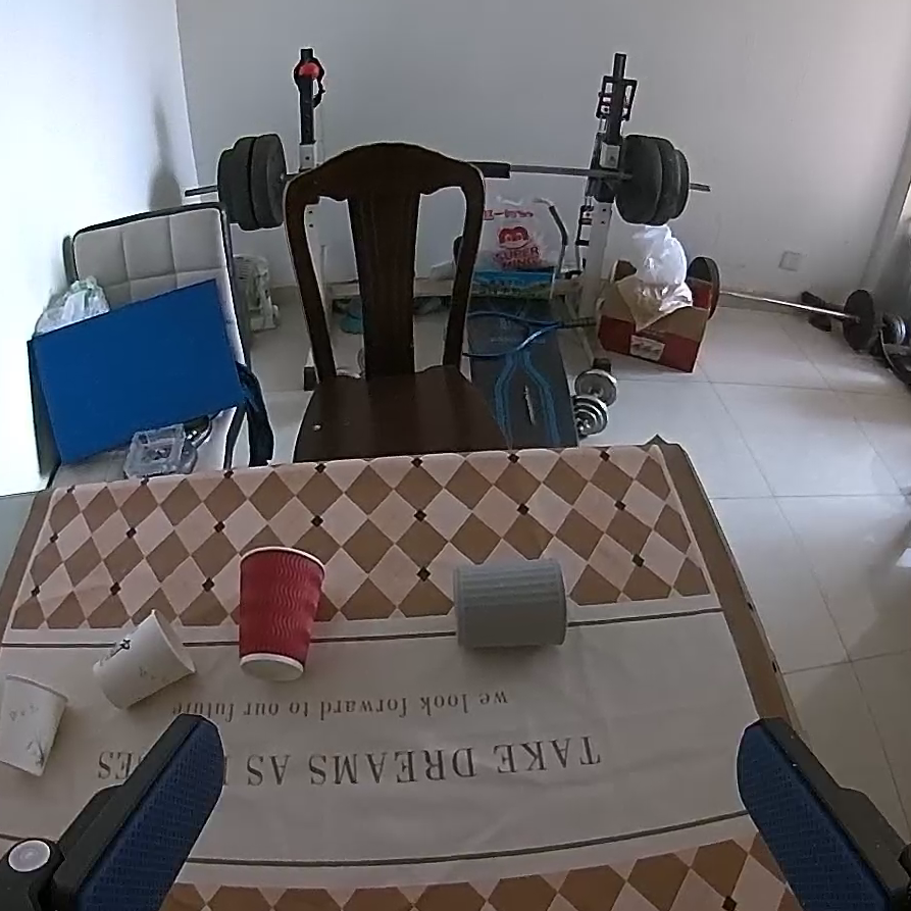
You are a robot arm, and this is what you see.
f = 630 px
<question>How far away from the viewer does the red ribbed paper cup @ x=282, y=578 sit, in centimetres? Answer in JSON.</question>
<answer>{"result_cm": 58.6}</answer>
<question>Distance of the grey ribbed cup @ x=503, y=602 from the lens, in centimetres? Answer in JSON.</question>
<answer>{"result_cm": 57.8}</answer>
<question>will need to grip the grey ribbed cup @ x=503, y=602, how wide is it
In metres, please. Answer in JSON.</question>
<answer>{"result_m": 0.102}</answer>
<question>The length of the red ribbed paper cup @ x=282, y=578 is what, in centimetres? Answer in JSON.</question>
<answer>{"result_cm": 12.9}</answer>
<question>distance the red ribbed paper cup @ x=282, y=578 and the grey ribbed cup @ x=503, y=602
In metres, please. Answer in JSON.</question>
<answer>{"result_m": 0.213}</answer>
